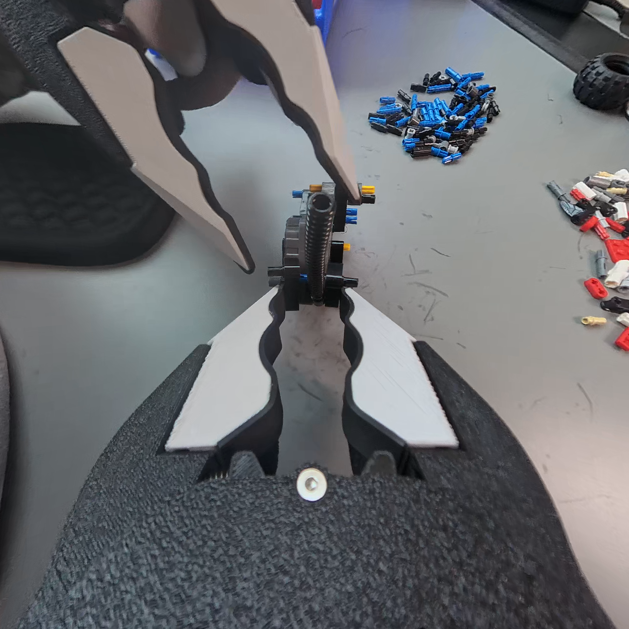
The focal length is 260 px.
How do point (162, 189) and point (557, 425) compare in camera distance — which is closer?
point (162, 189)

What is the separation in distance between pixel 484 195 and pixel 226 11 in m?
0.22

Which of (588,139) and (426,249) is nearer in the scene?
(426,249)

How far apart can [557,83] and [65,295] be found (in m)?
0.50

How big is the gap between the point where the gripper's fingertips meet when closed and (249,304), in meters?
0.05

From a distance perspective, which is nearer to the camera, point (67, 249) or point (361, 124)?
point (67, 249)

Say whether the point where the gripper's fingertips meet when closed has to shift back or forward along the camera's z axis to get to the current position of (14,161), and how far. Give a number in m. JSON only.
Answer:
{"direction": "forward", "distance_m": 0.049}

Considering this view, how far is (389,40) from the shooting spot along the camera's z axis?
31.3cm

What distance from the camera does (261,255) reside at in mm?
197

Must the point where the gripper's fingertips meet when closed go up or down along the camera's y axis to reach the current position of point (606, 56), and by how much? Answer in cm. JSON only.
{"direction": "up", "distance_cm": 23.6}

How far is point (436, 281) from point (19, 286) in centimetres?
29.3

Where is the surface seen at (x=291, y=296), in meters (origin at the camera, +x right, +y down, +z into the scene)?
(-0.012, -0.010, 0.140)

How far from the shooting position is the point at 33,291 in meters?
0.18

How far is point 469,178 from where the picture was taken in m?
0.23

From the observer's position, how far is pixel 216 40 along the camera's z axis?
0.12 m

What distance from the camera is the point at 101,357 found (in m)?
0.17

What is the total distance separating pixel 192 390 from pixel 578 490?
0.20 metres

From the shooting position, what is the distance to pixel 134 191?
19.4 centimetres

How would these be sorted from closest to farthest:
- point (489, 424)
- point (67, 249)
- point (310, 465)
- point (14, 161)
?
point (489, 424), point (310, 465), point (67, 249), point (14, 161)

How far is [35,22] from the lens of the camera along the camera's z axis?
9.0 cm

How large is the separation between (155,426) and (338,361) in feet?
0.38

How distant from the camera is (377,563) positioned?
0.04m

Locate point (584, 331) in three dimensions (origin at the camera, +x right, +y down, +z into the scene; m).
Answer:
(0.181, 0.011, 0.177)

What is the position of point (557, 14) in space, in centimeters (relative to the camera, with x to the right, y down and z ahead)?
(31.3, -38.6, 34.0)

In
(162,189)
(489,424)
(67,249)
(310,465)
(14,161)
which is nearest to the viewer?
(489,424)

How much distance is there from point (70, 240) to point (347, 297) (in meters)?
0.19

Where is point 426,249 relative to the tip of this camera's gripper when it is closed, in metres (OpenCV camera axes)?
(0.085, -0.035, 0.048)
